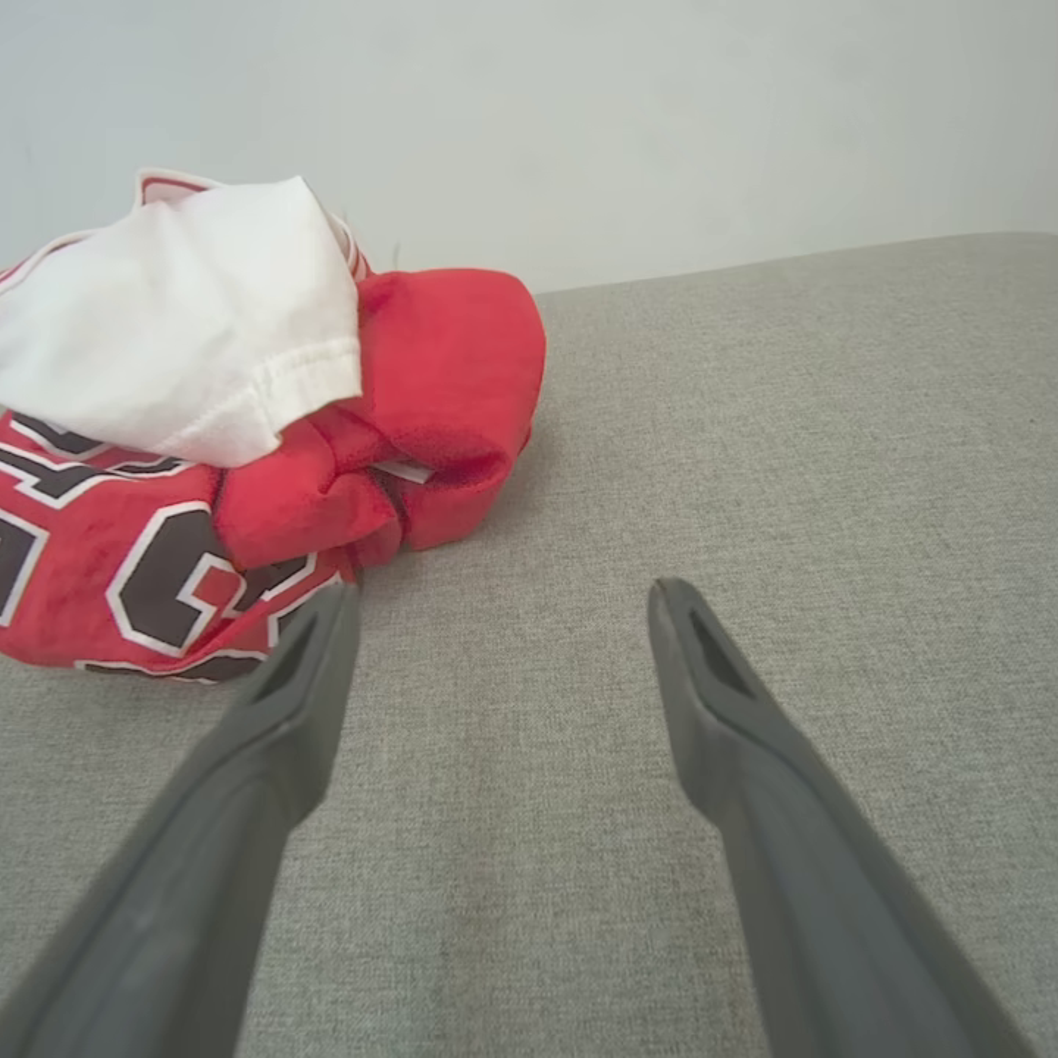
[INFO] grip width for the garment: 10.2 cm.
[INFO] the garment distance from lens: 20.2 cm.
